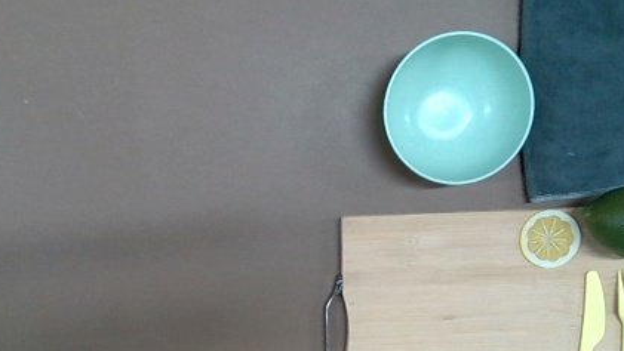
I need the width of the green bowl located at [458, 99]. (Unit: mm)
The green bowl located at [458, 99] is roughly 134 mm across.
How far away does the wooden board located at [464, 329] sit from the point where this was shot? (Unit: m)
The wooden board located at [464, 329] appears at a camera distance of 0.585 m.
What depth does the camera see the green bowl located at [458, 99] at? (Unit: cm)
The green bowl located at [458, 99] lies at roughly 54.5 cm from the camera.
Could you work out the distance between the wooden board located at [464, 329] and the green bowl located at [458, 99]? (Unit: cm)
The real-world distance between the wooden board located at [464, 329] and the green bowl located at [458, 99] is approximately 22.9 cm.
